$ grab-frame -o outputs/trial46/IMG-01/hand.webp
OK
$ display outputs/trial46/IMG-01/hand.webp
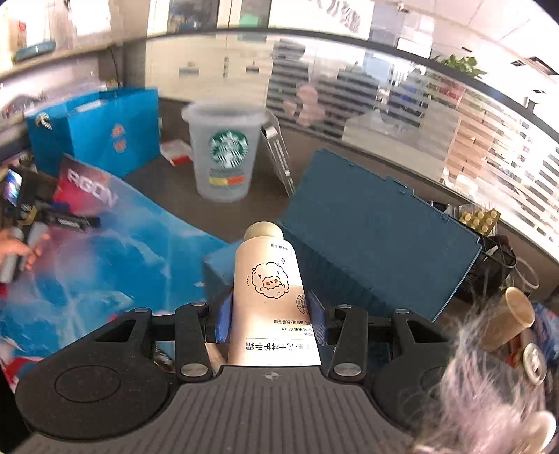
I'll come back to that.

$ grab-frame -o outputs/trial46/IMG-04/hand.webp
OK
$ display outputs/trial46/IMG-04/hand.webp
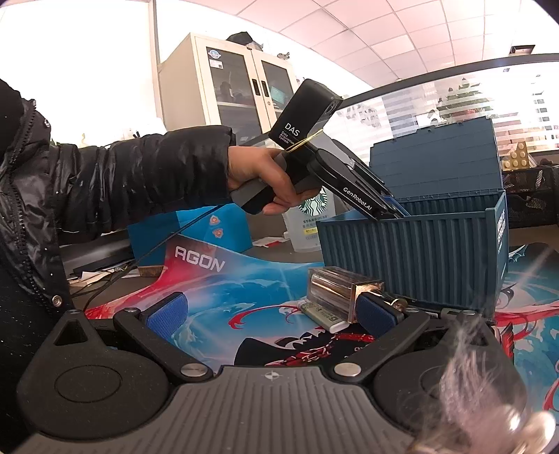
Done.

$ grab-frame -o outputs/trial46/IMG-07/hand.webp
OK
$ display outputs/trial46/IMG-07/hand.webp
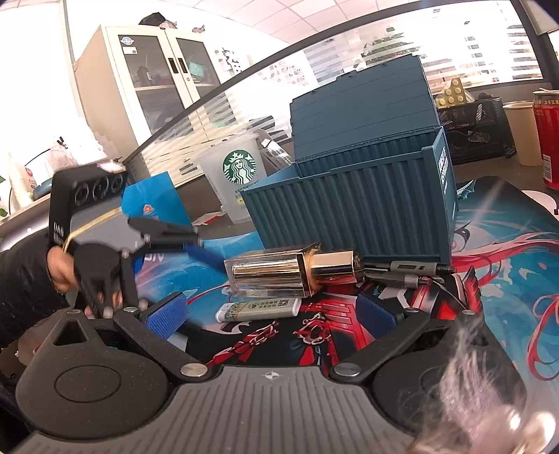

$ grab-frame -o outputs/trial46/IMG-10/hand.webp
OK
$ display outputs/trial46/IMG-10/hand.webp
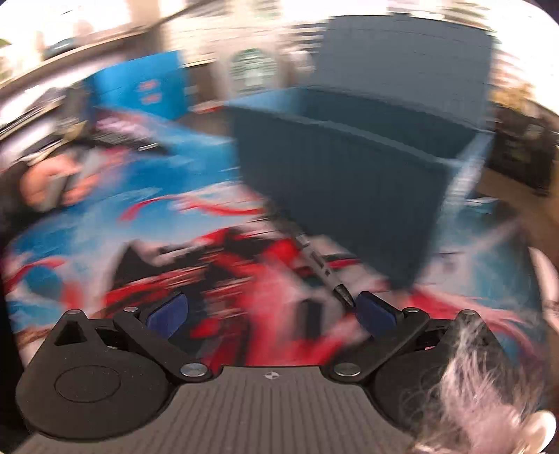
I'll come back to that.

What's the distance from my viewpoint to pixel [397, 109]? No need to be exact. Depth: 198 mm.
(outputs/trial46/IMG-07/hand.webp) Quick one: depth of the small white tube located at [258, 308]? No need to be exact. 221 mm from the camera.
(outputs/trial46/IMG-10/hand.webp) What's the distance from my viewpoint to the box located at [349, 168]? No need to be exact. Approximately 151 mm.
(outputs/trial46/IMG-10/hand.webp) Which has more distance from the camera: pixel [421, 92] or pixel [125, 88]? Pixel [125, 88] is further away.
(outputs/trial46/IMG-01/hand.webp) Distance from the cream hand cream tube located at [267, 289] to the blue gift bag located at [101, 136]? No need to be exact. Around 534 mm.
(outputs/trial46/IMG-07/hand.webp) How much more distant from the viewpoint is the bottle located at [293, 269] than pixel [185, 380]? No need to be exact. Roughly 160 mm farther from the camera.
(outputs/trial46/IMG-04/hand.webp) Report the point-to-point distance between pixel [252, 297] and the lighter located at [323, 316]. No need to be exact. About 152 mm, straight-line.
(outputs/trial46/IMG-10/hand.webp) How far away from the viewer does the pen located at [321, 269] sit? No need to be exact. About 174 mm from the camera.
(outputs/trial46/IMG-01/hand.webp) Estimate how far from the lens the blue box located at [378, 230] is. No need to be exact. I'd say 247 mm.
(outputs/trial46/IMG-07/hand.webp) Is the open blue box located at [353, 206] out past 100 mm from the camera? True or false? true
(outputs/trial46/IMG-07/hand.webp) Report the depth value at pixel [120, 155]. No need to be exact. It's 1027 mm away.
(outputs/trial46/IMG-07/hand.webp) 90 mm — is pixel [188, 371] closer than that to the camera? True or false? true
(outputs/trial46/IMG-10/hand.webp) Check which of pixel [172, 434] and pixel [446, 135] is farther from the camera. Pixel [446, 135] sits farther back.
